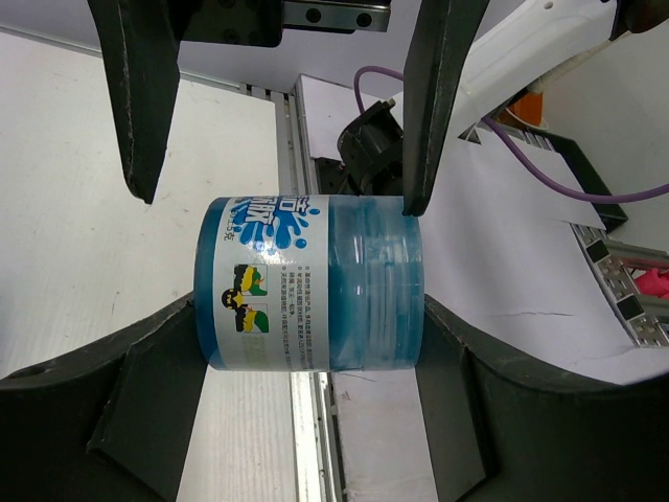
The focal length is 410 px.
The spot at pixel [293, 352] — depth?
0.129 m
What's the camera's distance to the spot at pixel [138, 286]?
0.370 m
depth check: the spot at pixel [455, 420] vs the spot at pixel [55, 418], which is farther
the spot at pixel [455, 420]
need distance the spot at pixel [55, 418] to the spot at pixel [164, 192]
0.407 m
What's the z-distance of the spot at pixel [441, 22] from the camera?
0.111 m
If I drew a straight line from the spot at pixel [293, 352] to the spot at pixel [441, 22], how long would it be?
0.105 m
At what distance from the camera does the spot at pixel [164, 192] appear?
0.438 m
